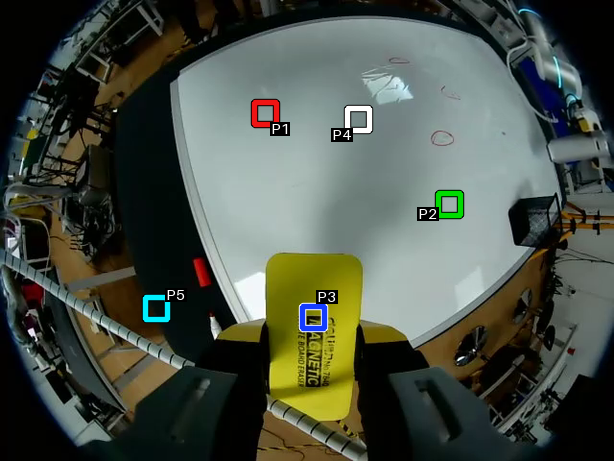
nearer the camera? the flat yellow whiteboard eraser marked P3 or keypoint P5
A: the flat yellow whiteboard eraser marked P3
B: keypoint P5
A
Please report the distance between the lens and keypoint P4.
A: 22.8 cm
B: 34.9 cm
A
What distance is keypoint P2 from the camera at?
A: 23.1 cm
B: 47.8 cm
A
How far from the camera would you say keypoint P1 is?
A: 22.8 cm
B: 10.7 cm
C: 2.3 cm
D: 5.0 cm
A
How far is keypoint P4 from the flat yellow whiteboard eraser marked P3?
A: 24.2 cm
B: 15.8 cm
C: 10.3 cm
A
